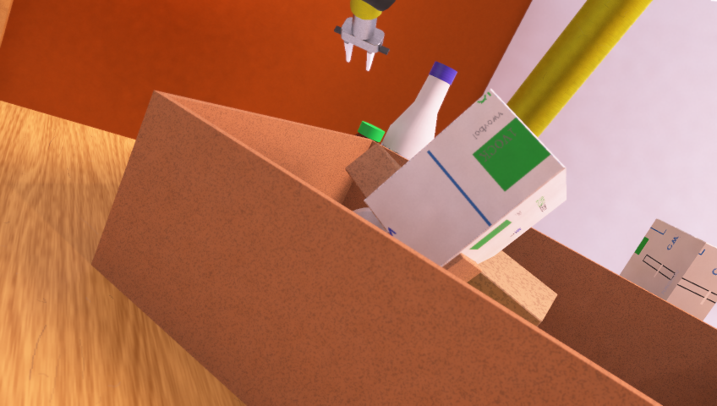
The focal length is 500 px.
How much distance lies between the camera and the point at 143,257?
0.30m

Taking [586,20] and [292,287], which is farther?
[586,20]

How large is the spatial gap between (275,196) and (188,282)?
77 millimetres

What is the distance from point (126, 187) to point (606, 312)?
41.0 centimetres

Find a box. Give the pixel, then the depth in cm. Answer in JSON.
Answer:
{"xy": [472, 186], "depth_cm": 26.8}

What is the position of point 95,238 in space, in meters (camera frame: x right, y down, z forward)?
(-0.184, 0.025, 0.348)

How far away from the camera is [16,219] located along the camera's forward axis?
0.33 m

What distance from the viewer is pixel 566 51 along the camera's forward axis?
61.6cm

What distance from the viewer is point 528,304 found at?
1.248ft

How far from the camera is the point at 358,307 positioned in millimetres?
234

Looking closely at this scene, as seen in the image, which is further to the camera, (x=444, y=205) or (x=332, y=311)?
(x=444, y=205)

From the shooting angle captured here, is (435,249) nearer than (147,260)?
Yes

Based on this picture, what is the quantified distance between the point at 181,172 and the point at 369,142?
0.29 meters

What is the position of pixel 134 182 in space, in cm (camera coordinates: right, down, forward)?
(-13.4, -1.2, 29.8)

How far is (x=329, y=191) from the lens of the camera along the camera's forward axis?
527 millimetres

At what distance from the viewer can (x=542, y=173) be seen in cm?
25.5

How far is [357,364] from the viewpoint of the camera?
0.23 metres

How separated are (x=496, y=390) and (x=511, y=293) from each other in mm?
184
